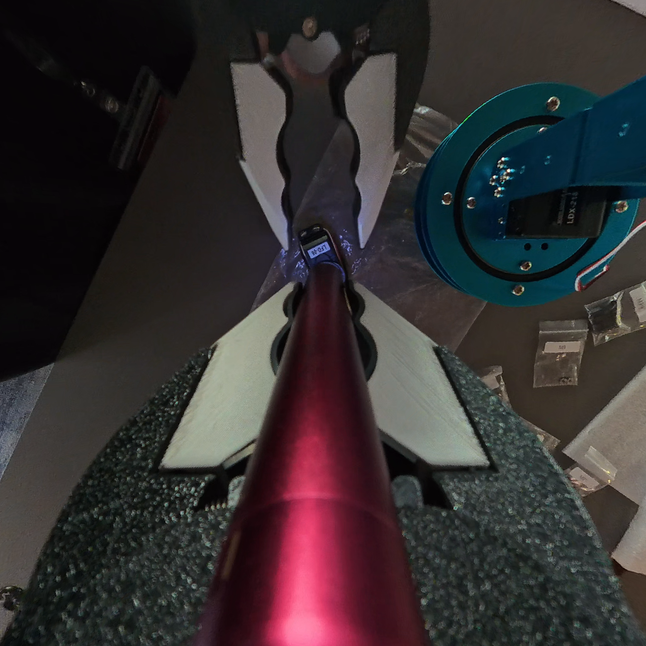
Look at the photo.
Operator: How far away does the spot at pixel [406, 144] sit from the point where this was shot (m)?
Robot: 0.235
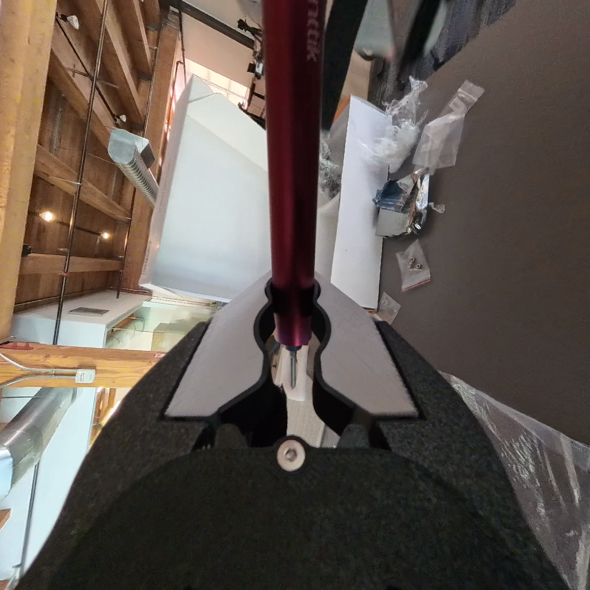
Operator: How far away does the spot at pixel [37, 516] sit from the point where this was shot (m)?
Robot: 3.400
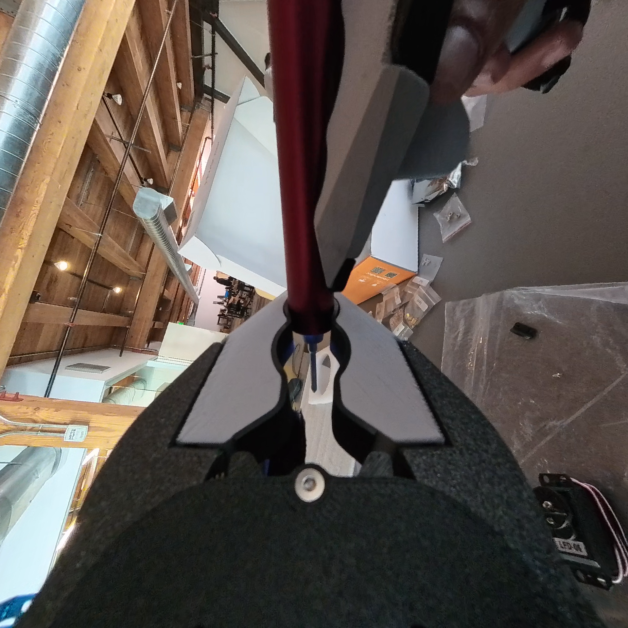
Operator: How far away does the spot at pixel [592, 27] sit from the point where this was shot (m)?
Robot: 0.252
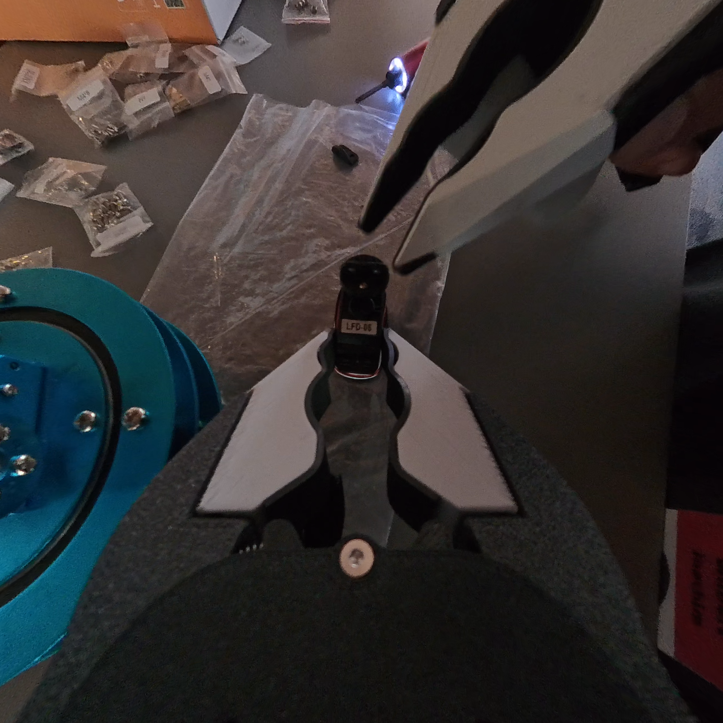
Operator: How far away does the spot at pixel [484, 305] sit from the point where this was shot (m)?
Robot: 0.173
